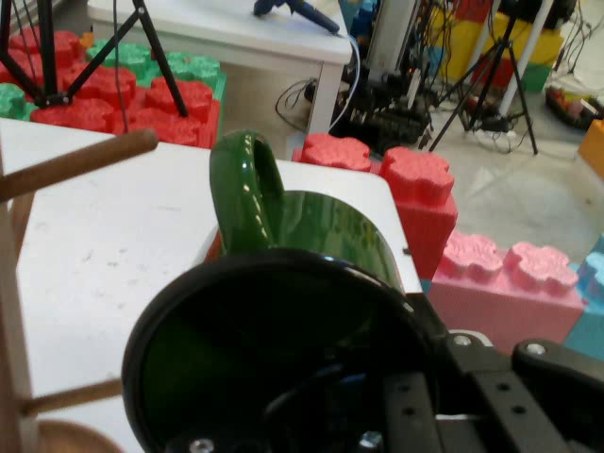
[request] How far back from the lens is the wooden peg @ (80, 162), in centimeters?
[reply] 19.7
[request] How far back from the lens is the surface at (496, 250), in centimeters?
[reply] 117.8
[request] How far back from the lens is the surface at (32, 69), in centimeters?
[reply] 106.1
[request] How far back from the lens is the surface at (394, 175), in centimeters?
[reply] 98.9
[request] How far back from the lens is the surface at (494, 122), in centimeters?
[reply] 258.9
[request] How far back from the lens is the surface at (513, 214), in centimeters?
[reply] 212.0
